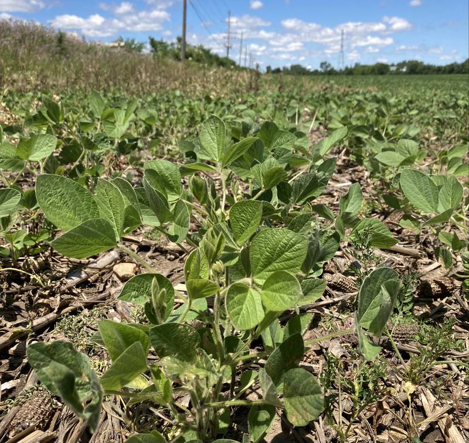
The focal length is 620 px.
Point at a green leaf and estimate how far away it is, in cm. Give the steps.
Position in the image: (68, 377)
Opposite edges: (37, 342), (98, 419)
Apparent size = sqrt((98 - 37)**2 + (419 - 342)**2) = 98 px
Physical size ~ 7.5 cm
Depth = focal length * physical size / apparent size = 620 * 7.5 / 98 = 47.4 cm
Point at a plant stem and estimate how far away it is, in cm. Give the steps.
Position in the image: (232, 403)
Opposite edges: (200, 406), (265, 402)
Apparent size = sqrt((265 - 200)**2 + (406 - 402)**2) = 65 px
Physical size ~ 5.8 cm
Depth = focal length * physical size / apparent size = 620 * 5.8 / 65 = 55.3 cm
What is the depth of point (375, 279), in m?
0.55
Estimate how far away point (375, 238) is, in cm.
73.5
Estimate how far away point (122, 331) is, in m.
0.53
